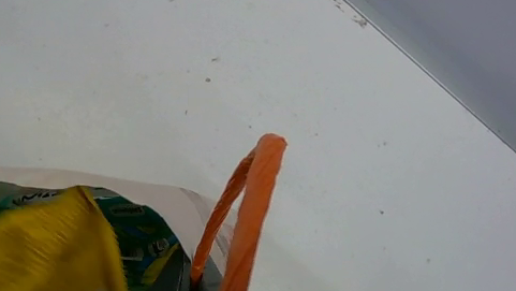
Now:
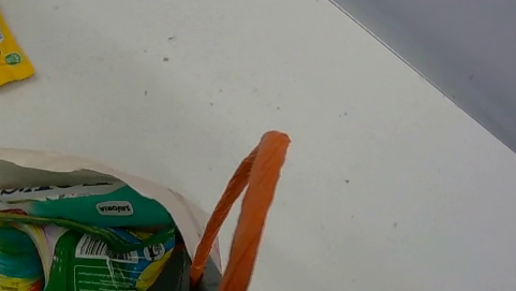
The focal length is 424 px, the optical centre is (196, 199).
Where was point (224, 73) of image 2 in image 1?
[265, 97]
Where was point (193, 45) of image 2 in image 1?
[236, 67]
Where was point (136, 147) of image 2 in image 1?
[173, 165]
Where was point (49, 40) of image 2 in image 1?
[97, 56]
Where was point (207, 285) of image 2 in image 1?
on the gripper
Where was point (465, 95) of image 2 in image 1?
[512, 130]
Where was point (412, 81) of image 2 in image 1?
[456, 113]
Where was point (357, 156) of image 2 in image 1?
[394, 187]
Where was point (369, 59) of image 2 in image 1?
[413, 89]
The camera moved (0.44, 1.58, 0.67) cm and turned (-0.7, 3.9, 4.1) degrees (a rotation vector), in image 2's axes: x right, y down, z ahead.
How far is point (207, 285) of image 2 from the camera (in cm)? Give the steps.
In image 1: it moves with the camera, so can't triangulate
Depth ≈ 10.5 cm
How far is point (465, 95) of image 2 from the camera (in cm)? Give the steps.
In image 1: (512, 130)
Lens distortion: too large to triangulate
Depth ≈ 54.2 cm
